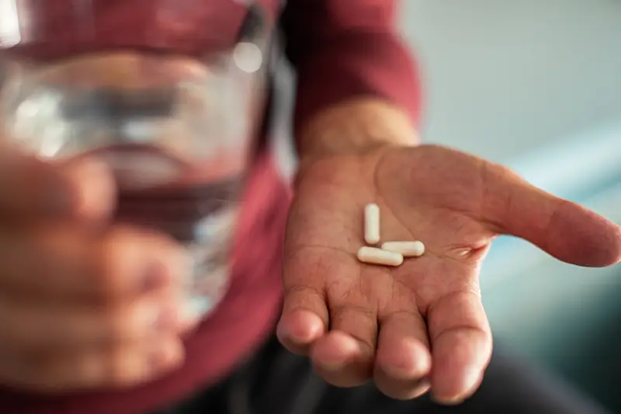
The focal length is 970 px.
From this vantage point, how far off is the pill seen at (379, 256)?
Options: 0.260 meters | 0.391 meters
0.391 meters
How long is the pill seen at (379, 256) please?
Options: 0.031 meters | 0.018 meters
0.018 meters
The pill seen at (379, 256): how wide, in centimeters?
0.6 centimeters
